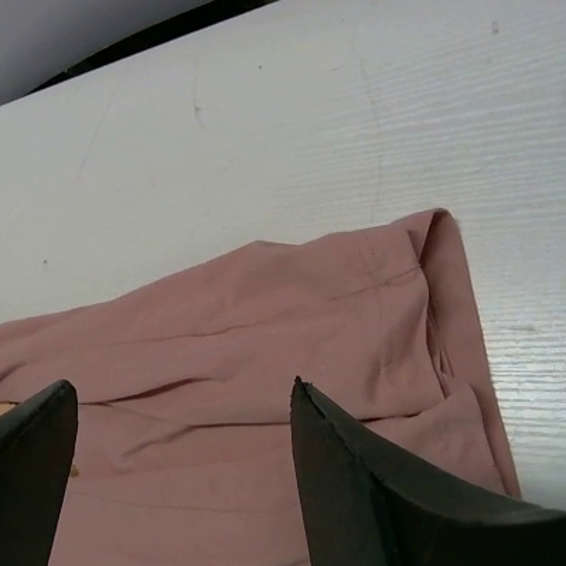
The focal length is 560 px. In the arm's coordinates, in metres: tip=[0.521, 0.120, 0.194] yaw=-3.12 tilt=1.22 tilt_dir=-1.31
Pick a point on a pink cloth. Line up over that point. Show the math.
Pink cloth: pixel (180, 565)
Spot straight below the gripper: (375, 439)
Offset right in the picture ≈ -0.119 m
Offset up in the picture ≈ -0.071 m
Picture right, in the arm's axes = (cos(yaw), sin(yaw)) = (cos(-3.12), sin(-3.12)) = (-1.000, -0.022)
Picture up, in the arm's axes = (-sin(yaw), cos(yaw)) = (0.022, -1.000)
Move = offset right * picture right + offset up * picture up = -0.119 * (-1.000, -0.022) + (-0.071) * (0.022, -1.000) = (0.117, 0.074) m
Target = tip + move = (0.521, 0.120) + (0.117, 0.074) = (0.638, 0.194) m
Length of the move = sqrt(0.117^2 + 0.074^2) = 0.138 m
Lined up before moving (within 0.02 m)? 0.138 >= 0.02, so no
